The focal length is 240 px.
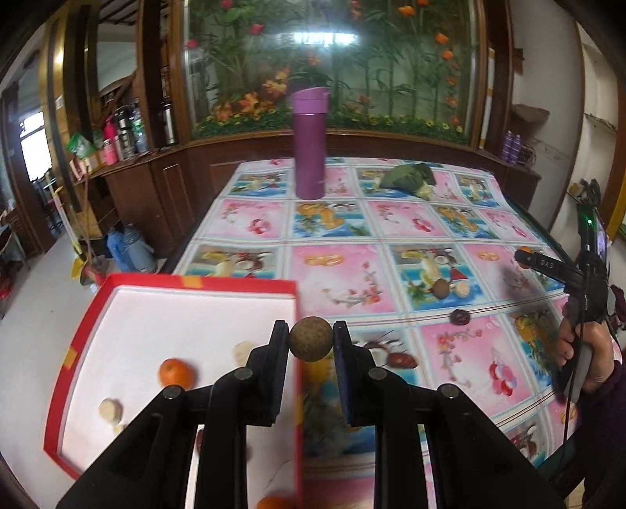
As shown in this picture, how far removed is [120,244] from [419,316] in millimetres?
1708

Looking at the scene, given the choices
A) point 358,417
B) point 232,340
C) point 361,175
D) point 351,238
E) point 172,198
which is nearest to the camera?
point 358,417

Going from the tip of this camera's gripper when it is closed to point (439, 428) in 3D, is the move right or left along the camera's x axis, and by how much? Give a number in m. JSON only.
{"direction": "right", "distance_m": 0.038}

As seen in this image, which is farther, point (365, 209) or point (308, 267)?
point (365, 209)

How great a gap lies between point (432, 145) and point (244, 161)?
1110 mm

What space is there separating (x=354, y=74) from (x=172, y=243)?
1561 millimetres

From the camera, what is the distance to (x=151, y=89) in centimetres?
93.3

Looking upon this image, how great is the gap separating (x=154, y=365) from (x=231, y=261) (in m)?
0.183

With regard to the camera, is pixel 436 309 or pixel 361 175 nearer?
pixel 436 309

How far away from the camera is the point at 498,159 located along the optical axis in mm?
1113

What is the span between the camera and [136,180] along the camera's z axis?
1121 mm

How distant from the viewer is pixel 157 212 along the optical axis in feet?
4.218

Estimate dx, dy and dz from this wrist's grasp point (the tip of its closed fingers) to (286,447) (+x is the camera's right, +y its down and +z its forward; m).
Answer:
(-0.019, 0.114, 0.025)

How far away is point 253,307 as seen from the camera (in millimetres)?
265

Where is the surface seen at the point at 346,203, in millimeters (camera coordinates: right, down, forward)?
(71, -123, 467)

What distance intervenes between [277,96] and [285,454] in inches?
56.06

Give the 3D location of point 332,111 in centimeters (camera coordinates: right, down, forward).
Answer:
(12.7, -87.7, 117.8)

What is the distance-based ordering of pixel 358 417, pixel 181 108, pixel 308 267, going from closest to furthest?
1. pixel 358 417
2. pixel 308 267
3. pixel 181 108

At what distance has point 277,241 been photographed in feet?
1.221

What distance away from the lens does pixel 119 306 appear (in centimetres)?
24.2

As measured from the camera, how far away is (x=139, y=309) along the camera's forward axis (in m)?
0.244

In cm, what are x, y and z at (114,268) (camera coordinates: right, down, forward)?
(-156.2, 2.8, 145.1)

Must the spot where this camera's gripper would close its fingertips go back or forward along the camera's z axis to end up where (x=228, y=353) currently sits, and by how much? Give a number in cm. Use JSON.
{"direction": "forward", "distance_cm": 8.7}

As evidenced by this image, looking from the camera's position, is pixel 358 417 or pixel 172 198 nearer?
pixel 358 417

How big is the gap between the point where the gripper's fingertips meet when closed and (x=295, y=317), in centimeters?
12.3

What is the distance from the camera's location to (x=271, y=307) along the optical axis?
265 mm

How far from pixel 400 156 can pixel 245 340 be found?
1359 millimetres
